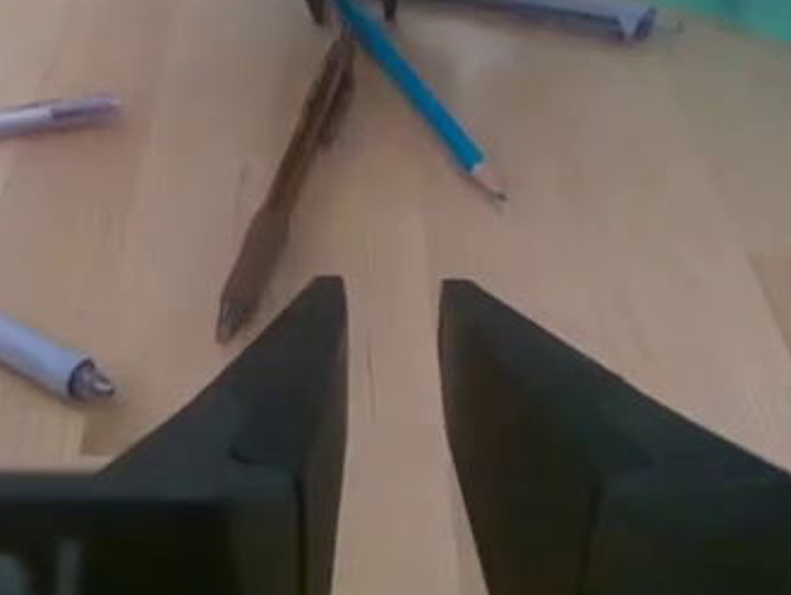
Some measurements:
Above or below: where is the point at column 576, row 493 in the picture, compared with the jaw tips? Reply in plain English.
The point at column 576, row 493 appears below the jaw tips in the picture.
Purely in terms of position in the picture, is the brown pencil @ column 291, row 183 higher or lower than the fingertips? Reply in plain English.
In the picture, the brown pencil @ column 291, row 183 appears higher than the fingertips.
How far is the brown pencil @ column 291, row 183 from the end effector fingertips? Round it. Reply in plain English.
The brown pencil @ column 291, row 183 sits 0.15 m from the gripper's fingertips.
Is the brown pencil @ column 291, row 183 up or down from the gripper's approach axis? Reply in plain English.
For pointing at the brown pencil @ column 291, row 183, the required vertical shift in the gripper's own frame is down.
